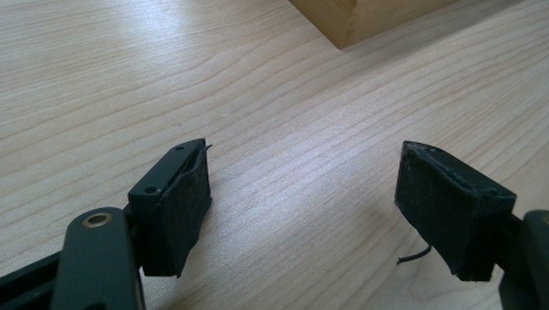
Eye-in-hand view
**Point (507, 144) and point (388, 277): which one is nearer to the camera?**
Point (388, 277)

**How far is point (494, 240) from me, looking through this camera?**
Around 6.4 centimeters

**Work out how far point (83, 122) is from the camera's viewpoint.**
Around 11.6 centimeters

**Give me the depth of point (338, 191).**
Around 11.2 centimeters

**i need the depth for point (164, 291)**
Around 9.0 centimeters

